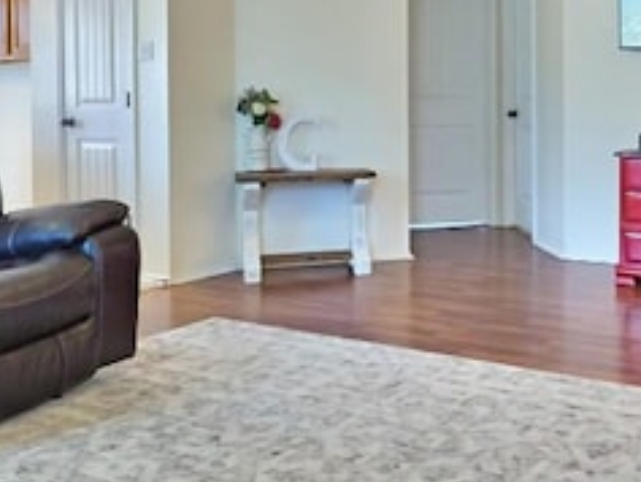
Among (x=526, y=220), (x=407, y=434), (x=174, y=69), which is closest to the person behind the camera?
(x=407, y=434)

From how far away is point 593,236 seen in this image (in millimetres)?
5383

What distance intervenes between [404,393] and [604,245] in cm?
278

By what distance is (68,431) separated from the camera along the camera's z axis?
3.01 m

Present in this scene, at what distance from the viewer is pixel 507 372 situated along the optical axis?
3245 millimetres

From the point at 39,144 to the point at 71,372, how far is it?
3274 mm

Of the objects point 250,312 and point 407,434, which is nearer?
point 407,434

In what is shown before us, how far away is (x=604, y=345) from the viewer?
11.6 ft

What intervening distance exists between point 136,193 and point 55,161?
31.6 inches

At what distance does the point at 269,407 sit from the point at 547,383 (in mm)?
997

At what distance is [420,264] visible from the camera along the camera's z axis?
224 inches

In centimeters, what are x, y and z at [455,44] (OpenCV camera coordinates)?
(117, -171, 711)

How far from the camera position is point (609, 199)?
5.26m

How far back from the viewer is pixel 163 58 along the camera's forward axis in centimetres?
534

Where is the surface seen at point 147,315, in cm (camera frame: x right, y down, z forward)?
(-81, 35, 463)

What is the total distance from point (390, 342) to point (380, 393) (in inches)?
27.5

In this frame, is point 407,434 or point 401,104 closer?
point 407,434

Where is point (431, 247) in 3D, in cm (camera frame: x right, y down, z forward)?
(85, 5, 632)

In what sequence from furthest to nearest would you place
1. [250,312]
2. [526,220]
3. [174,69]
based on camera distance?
1. [526,220]
2. [174,69]
3. [250,312]

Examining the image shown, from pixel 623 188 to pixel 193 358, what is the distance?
252 centimetres

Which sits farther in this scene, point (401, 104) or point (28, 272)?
point (401, 104)

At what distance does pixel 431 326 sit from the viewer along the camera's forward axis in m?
4.06

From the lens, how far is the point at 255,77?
5.69 metres
